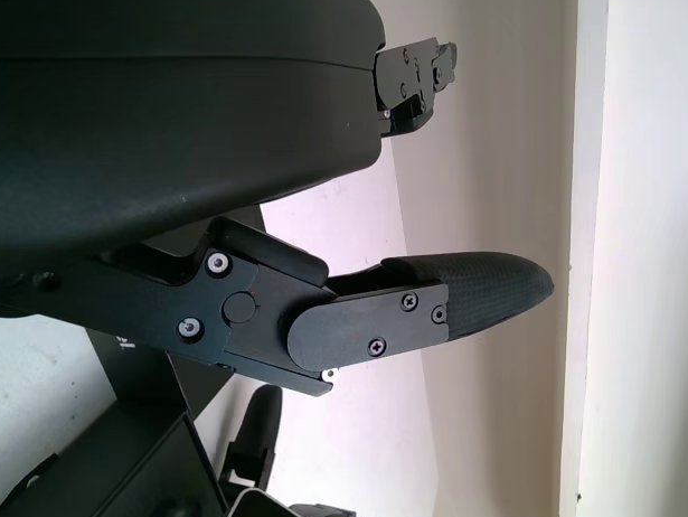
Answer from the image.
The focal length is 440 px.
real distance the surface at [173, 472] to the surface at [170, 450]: 0.3 in
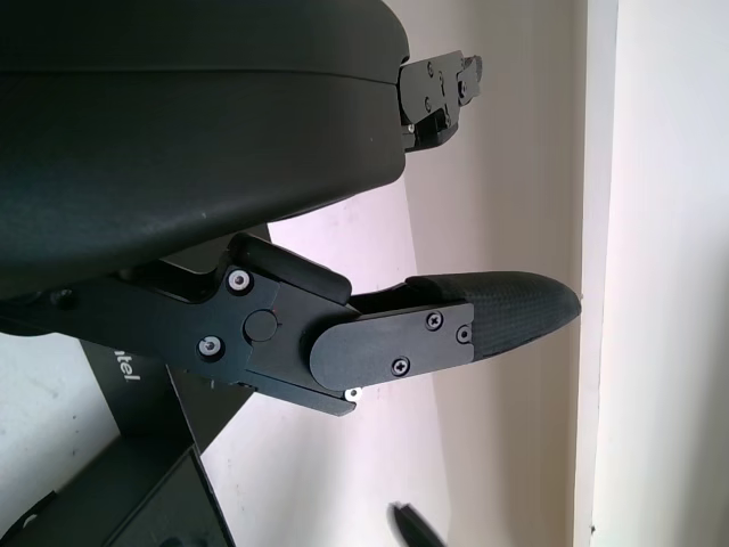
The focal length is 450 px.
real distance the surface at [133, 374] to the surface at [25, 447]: 1.5 in
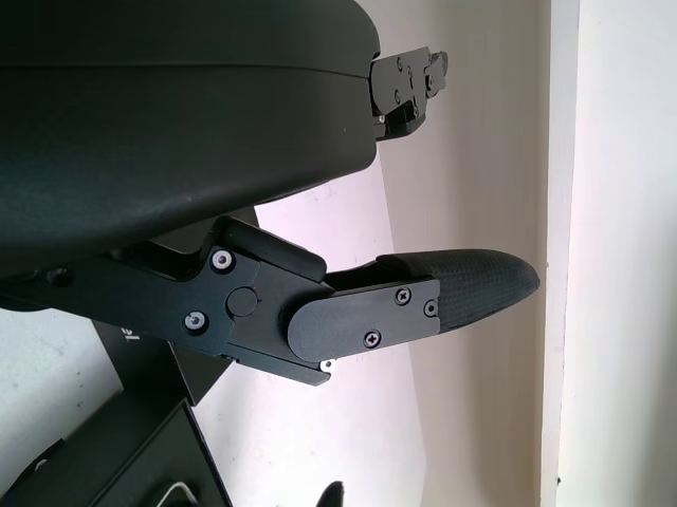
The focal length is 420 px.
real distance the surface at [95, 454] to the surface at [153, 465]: 0.8 in
